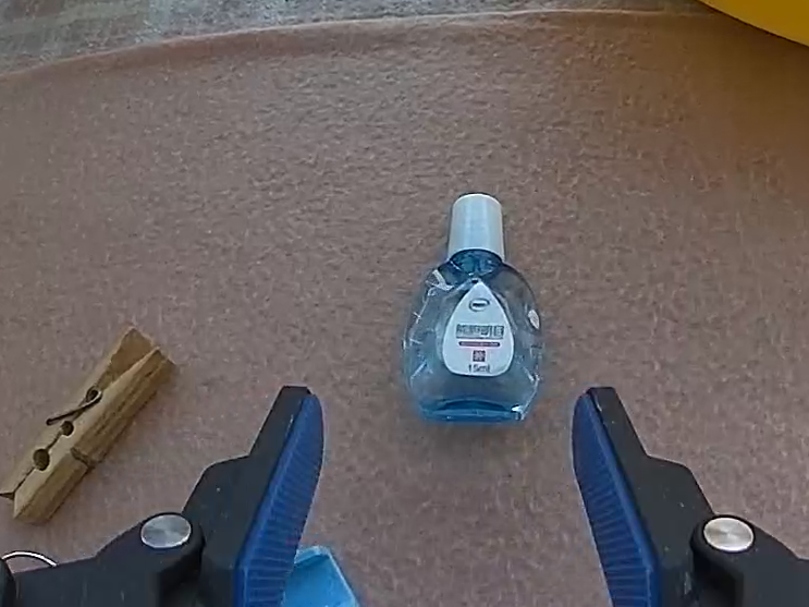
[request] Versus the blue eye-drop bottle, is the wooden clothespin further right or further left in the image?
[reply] left
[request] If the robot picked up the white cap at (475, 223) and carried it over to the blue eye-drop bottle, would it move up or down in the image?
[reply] down
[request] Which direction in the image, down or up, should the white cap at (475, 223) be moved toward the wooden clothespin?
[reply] down
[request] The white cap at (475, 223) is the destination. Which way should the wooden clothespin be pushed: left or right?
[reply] right
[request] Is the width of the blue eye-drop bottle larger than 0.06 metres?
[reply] no
